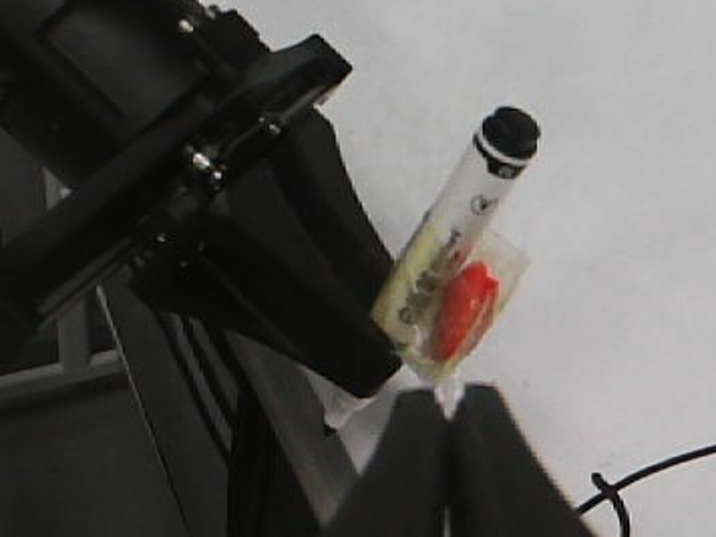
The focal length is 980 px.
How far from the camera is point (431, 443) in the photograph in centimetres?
9.9

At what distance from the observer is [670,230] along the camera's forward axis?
0.340 meters

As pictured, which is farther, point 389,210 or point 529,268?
point 389,210

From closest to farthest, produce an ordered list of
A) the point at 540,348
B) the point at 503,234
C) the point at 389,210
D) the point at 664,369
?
the point at 664,369
the point at 540,348
the point at 503,234
the point at 389,210

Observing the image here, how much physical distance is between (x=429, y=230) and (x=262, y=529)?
1.408 feet

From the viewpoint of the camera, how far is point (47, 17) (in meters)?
0.270

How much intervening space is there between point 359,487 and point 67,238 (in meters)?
0.175

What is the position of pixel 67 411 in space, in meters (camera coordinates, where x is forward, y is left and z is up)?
(1.393, 0.385, -0.188)

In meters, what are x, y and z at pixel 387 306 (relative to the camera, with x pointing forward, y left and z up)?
(0.286, -0.008, -0.011)

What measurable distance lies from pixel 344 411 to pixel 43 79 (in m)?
0.139

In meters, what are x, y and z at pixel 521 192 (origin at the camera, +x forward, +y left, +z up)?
(0.382, -0.064, 0.030)

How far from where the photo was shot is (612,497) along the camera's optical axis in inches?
12.31

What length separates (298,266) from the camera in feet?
0.919

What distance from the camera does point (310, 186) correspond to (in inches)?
11.28

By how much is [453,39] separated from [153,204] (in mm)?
215

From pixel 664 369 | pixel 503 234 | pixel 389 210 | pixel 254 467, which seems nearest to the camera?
pixel 664 369

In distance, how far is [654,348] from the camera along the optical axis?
325mm

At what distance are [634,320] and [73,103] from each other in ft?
0.630

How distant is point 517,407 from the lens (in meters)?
0.344

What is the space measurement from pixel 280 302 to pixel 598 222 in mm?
135

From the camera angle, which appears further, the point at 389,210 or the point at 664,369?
the point at 389,210

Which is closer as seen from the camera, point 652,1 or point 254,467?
point 652,1

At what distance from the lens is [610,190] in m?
0.360
